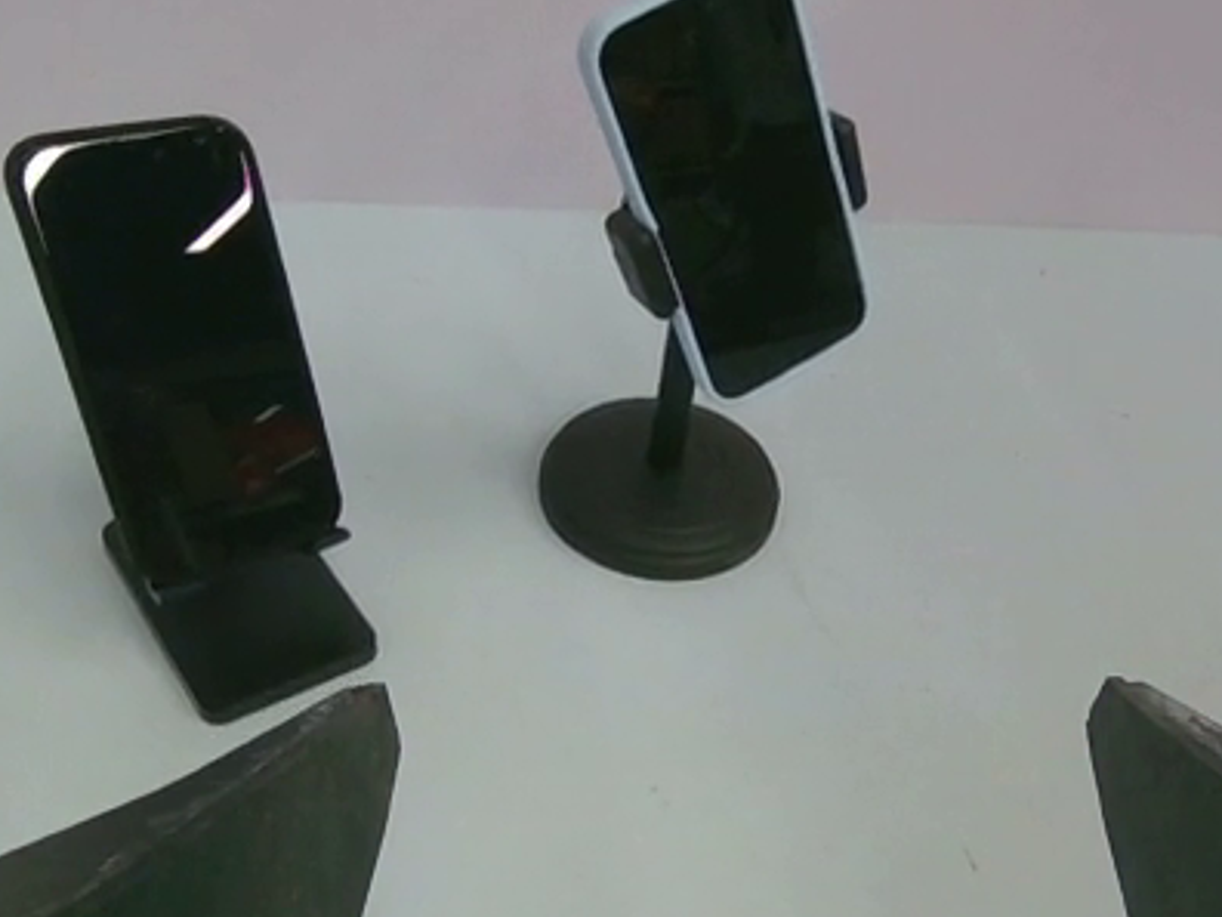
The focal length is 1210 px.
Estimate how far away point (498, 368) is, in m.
0.617
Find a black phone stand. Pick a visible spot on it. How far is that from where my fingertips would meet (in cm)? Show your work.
Where the fingertips would meet: pixel (738, 690), depth ≈ 14.9 cm
Black phone stand: pixel (254, 631), depth ≈ 46.5 cm
Forward = object depth − fingertip depth = 46.5 − 14.9 = 31.6 cm
Right of the fingertips ≈ -19.1 cm
Down from the fingertips ≈ 1.5 cm
Total distance = √(forward² + right² + down²) = √(31.6² + (-19.1)² + 1.5²) = 37.0 cm
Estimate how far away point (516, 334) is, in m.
0.639
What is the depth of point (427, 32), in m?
0.642
